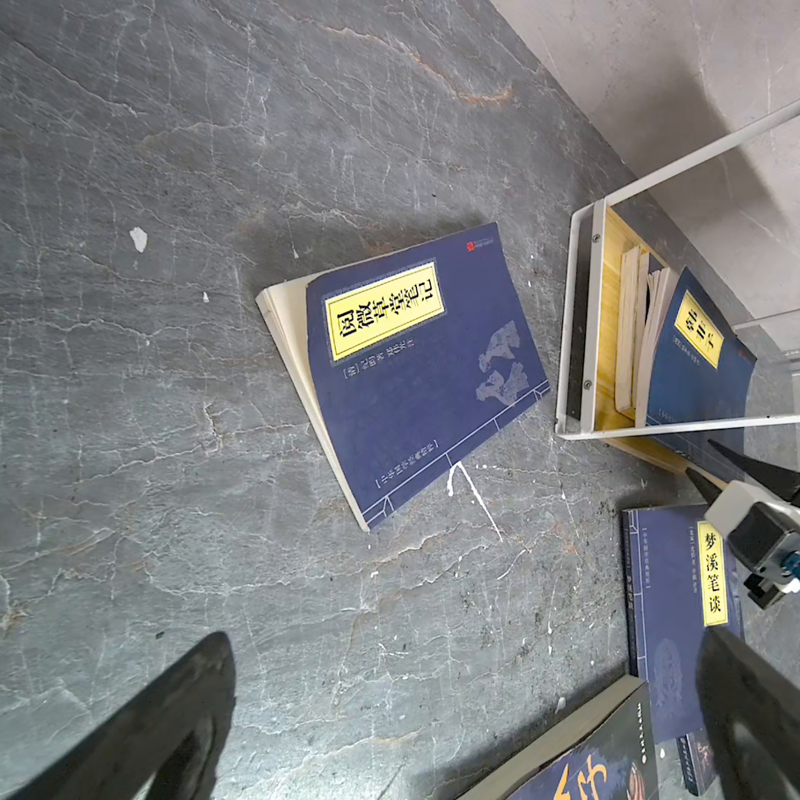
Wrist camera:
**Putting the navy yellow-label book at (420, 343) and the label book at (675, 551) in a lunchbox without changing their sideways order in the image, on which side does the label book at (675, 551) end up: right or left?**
right

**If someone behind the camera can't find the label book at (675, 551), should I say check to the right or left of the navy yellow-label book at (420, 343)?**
right

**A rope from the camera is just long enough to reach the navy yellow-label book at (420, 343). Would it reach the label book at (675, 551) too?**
no

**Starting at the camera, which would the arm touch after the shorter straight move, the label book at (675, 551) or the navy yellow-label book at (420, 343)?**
the navy yellow-label book

